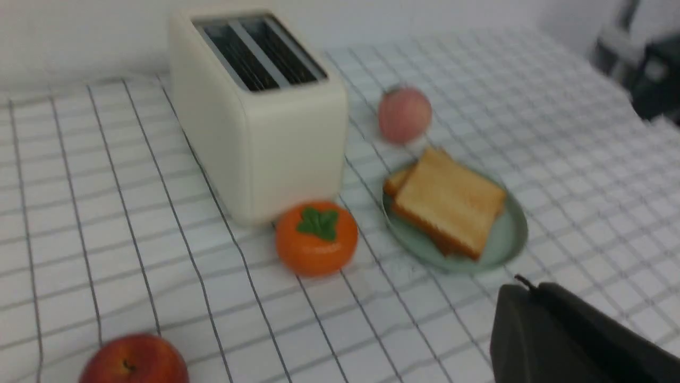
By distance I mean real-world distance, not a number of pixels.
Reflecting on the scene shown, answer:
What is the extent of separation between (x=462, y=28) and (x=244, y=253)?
0.683 meters

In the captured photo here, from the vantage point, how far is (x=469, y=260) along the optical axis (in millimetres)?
555

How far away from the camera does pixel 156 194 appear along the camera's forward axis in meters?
0.555

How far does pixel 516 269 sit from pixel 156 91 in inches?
21.55

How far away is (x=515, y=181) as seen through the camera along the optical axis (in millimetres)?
687

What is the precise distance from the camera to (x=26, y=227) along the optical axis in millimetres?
494

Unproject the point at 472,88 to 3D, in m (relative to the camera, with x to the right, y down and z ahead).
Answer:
(0.230, -0.194, 0.855)

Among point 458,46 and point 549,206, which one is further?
point 458,46

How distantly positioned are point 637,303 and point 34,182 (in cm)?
70.1

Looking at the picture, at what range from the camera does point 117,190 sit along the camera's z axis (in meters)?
0.549

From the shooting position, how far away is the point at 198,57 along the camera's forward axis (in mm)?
487

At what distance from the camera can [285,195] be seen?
502mm

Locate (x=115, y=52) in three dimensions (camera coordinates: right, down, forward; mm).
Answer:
(-326, -207, 690)

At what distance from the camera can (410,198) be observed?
21.75 inches

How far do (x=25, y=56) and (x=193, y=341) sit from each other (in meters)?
0.476

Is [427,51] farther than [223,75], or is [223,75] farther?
[427,51]

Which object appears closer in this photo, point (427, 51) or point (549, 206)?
point (549, 206)

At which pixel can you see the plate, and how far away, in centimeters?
(508, 241), 59.0 centimeters
